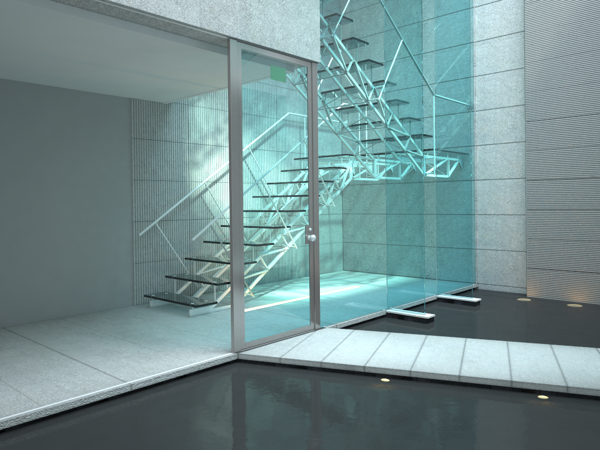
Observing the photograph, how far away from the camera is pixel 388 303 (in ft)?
15.4

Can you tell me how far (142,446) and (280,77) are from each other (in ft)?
8.22

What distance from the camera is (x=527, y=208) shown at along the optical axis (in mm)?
5516

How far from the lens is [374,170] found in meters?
4.56

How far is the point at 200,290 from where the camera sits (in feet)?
16.2

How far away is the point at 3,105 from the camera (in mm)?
4185

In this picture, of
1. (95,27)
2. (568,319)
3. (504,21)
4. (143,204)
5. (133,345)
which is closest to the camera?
(95,27)

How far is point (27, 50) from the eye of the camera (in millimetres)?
3437

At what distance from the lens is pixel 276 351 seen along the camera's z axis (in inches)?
134

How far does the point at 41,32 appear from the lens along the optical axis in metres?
3.08

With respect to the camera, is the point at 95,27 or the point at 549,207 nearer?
the point at 95,27

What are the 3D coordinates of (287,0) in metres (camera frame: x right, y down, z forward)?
(-0.09, -1.48, 3.72)

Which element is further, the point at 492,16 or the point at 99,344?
the point at 492,16

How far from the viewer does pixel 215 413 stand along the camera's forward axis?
2.56 metres

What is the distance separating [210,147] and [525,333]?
359cm

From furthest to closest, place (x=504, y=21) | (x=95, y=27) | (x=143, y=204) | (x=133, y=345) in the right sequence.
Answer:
(x=504, y=21) > (x=143, y=204) > (x=133, y=345) > (x=95, y=27)

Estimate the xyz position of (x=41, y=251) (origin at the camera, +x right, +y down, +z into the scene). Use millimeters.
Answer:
(-2186, 378, 4398)

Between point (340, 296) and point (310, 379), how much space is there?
1.23 metres

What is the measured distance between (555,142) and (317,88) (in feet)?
9.25

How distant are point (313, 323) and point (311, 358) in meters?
0.73

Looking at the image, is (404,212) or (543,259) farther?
(543,259)

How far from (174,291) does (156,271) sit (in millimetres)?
309

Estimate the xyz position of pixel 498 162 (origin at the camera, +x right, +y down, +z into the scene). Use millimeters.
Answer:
(2253, -504, 5900)
